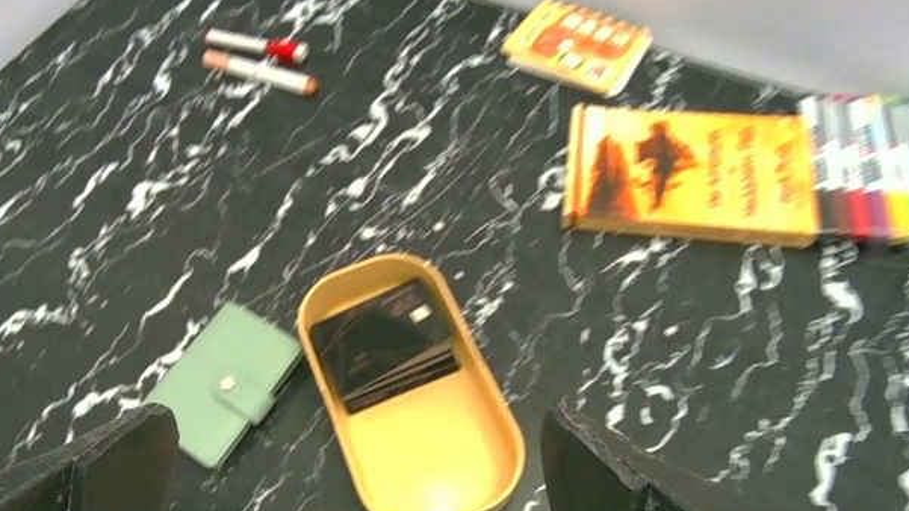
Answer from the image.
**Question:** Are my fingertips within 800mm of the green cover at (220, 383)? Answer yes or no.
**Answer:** Yes.

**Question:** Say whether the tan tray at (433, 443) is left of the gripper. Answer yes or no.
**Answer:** No.

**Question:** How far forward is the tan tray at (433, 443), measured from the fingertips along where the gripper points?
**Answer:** 144mm.

